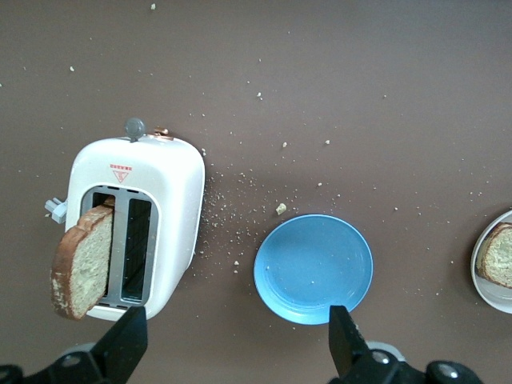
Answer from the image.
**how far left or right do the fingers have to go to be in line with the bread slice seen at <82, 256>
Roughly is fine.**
Centering the tool tip on the bread slice seen at <82, 256> calls for a sideways translation of 16 centimetres left.

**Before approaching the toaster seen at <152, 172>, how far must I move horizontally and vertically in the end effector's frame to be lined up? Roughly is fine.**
To line the gripper up with the toaster seen at <152, 172> in its own frame, it should move 11 centimetres left and 7 centimetres up.

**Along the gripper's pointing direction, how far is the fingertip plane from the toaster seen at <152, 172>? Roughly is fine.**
Measured along the approach axis, the fingertips are short of the toaster seen at <152, 172> by 18 centimetres.

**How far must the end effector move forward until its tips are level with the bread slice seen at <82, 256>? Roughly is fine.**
Looking down the gripper's axis, the fingertips are behind the bread slice seen at <82, 256> by 14 centimetres.

